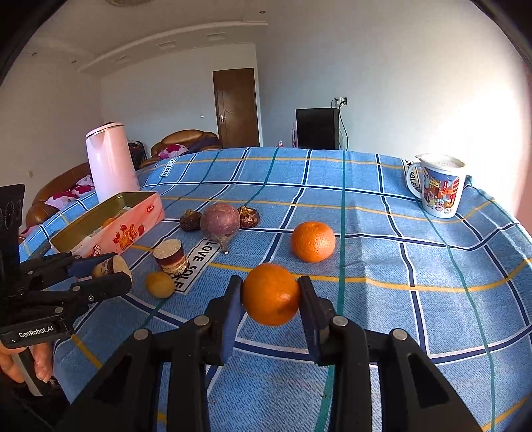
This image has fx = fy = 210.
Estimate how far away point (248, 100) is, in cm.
379.6
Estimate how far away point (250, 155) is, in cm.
46.0
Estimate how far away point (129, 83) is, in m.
2.684
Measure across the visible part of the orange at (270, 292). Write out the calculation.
Real size ≈ 3.5 cm
Edge pixels: (268, 325), (272, 263)
Size in pixels = √((272 − 268)² + (325 − 263)²) = 62 px
